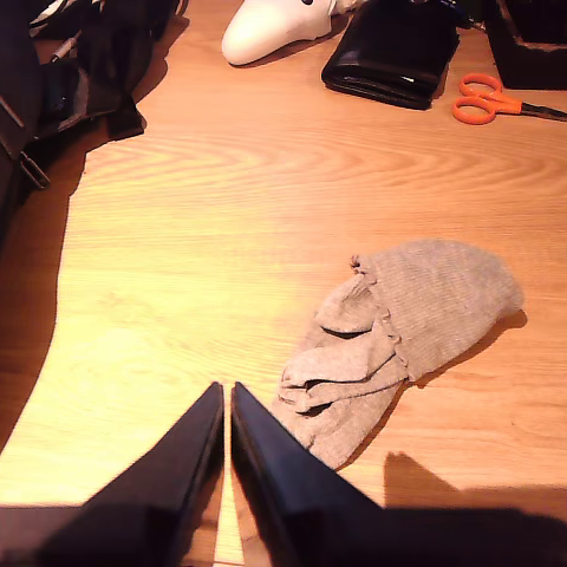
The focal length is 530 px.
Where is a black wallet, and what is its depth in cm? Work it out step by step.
Position in the image: (397, 46)
Edge pixels: (347, 27), (443, 71)
Apparent size = √((443 - 347)² + (71 - 27)²) = 106 px
True size ≈ 9.0 cm
Distance from the camera = focal length · true size / apparent size = 530 · 9.0 / 106 = 45.0 cm
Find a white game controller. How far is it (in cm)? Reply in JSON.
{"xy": [264, 24], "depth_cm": 45.1}
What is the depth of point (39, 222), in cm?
41.1
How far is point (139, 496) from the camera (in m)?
0.080
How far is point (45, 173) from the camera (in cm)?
43.8
